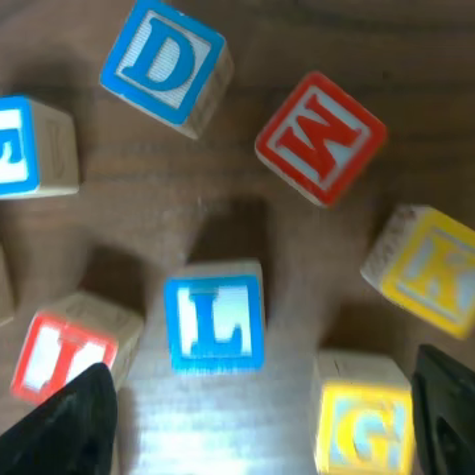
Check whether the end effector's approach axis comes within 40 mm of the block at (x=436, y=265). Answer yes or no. No.
